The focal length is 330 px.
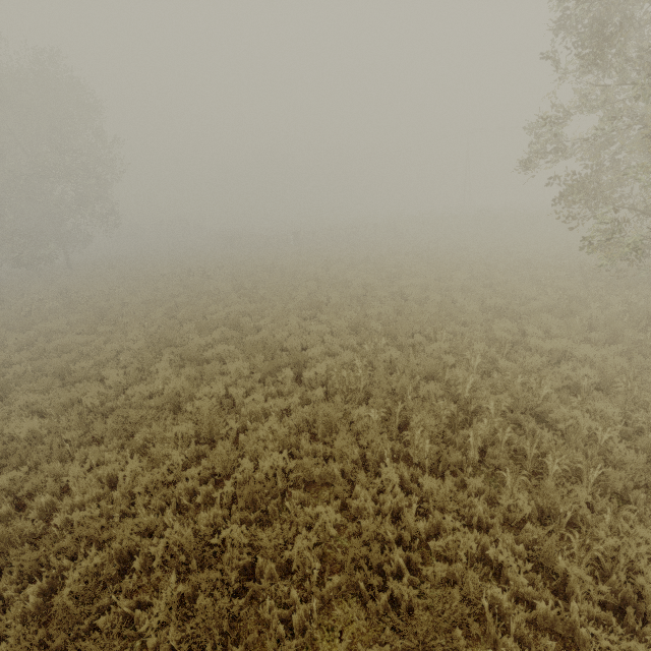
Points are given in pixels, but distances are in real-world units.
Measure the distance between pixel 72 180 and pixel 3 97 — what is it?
7.17 metres

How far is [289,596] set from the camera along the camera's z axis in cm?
412

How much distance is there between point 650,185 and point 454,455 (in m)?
7.44

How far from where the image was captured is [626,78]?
816 cm

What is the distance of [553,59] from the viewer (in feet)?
27.0

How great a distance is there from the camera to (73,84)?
1047 inches

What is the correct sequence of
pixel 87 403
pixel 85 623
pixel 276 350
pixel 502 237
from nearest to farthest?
1. pixel 85 623
2. pixel 87 403
3. pixel 276 350
4. pixel 502 237

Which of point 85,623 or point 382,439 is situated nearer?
point 85,623

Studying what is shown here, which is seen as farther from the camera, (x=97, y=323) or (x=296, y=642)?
(x=97, y=323)

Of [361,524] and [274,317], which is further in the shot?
[274,317]

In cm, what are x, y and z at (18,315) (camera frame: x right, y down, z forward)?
(-1541, -49, 1636)

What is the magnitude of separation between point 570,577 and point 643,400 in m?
4.35

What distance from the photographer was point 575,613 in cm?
342

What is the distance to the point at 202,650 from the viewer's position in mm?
3695

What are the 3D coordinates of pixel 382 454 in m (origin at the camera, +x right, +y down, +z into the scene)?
(1.05, 2.35, 5.94)

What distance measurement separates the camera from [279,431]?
628 centimetres

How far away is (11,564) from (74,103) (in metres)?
34.9

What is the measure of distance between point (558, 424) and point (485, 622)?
3.60 m

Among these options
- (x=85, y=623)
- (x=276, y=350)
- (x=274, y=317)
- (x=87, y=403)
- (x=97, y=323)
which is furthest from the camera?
(x=97, y=323)

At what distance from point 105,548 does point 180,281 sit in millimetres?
18252

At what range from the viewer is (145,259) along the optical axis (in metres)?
32.6

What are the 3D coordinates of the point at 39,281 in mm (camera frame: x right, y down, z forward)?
(-21662, -3347, 24625)

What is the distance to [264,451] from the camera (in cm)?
636
